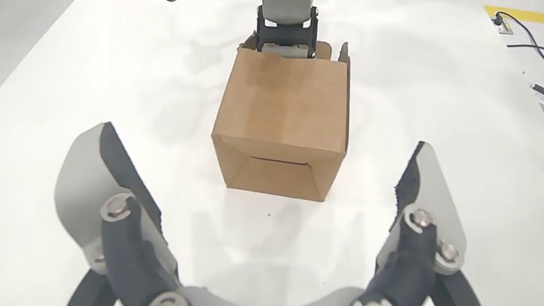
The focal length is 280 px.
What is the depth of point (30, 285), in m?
0.17
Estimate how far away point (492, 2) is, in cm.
145.1
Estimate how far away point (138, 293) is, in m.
0.06
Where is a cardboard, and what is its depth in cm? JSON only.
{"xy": [282, 125], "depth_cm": 16.9}
